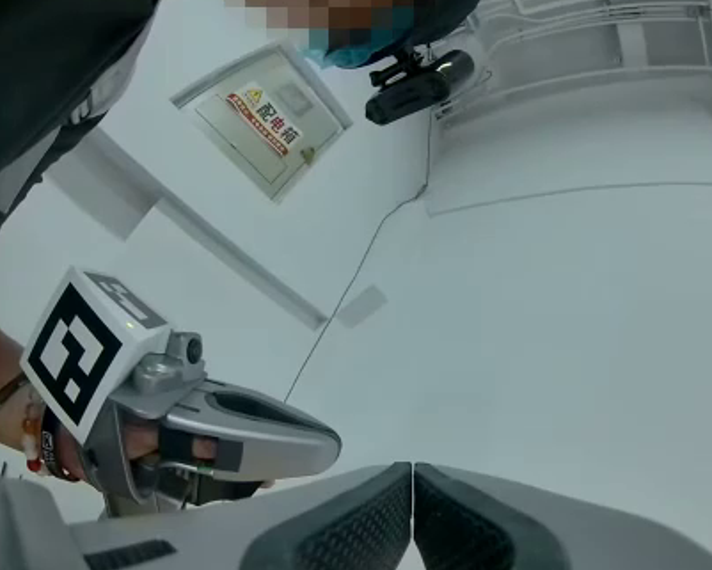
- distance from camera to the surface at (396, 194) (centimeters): 128.1
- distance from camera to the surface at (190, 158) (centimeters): 71.7
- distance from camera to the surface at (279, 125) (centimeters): 93.6
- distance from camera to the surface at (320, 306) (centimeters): 97.2
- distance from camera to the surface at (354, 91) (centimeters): 114.4
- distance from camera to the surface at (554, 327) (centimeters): 53.0
